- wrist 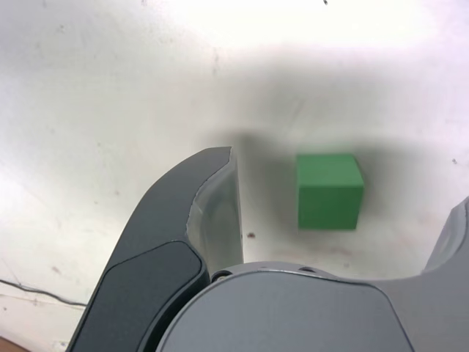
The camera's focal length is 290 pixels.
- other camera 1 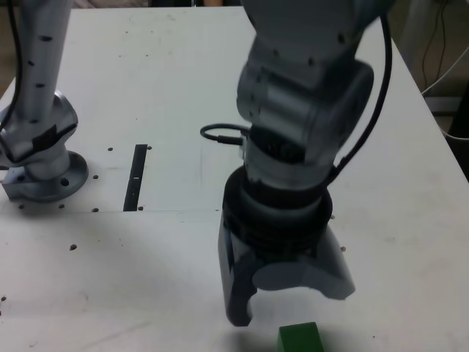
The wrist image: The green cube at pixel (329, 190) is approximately 4.1 cm in width.
